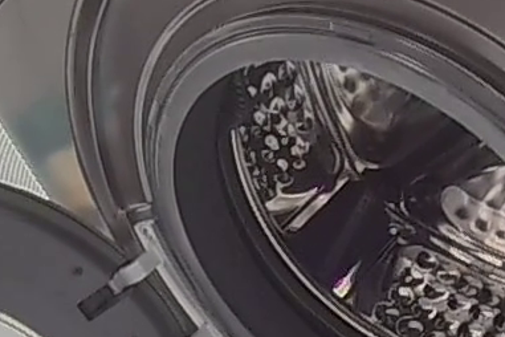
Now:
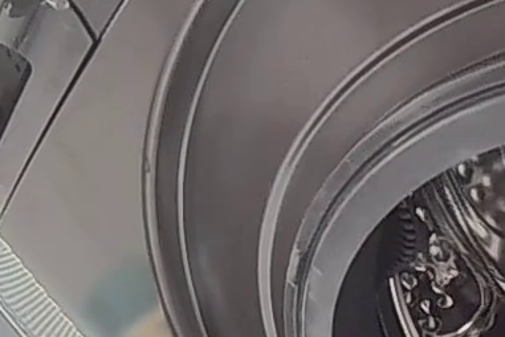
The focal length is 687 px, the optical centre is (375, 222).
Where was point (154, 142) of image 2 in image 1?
[78, 18]
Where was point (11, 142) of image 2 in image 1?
out of view
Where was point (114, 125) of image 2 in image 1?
[54, 2]
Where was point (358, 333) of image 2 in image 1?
[198, 169]
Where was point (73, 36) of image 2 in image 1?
out of view
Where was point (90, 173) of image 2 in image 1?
[34, 29]
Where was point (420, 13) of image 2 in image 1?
out of view
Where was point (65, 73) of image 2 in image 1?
out of view
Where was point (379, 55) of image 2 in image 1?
out of view
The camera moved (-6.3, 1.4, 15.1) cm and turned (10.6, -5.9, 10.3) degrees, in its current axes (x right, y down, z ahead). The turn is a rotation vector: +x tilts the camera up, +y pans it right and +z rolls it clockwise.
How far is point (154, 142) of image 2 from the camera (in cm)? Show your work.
Match in image 1: (78, 18)
Lens distortion: too large to triangulate
Estimated depth ≈ 26.6 cm
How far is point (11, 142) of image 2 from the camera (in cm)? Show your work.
Match in image 1: out of view, so can't triangulate
Estimated depth ≈ 32.0 cm
